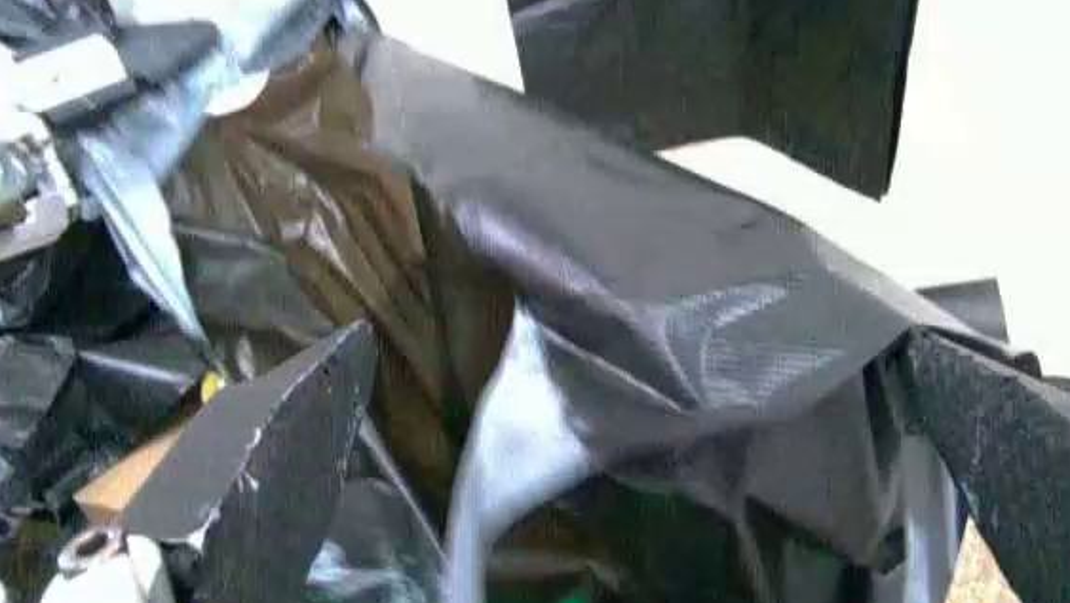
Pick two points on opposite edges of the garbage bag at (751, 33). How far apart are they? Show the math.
True span ≈ 26.3 cm
Endpoints: (515, 33), (911, 33)
Span in pixels = 911 − 515 = 396 px
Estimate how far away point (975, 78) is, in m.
0.427
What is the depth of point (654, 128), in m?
0.502
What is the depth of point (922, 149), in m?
0.460
